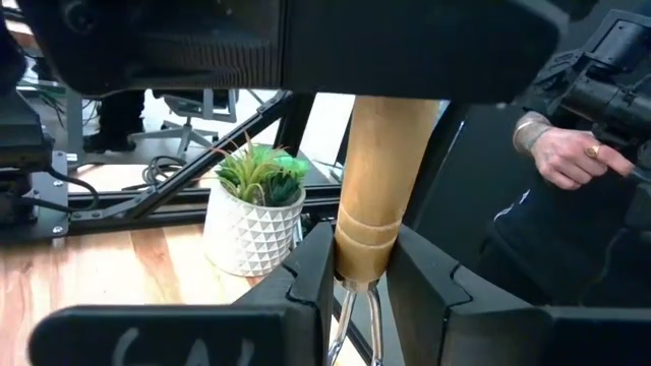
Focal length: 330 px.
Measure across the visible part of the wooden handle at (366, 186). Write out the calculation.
Actual span: about 1.7 cm
Edge pixels: (342, 183), (410, 194)
Span in pixels = sqrt((410 - 342)^2 + (194 - 183)^2) = 69 px
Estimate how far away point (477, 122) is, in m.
2.056
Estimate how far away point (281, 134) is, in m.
0.536
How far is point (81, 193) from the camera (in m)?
0.479
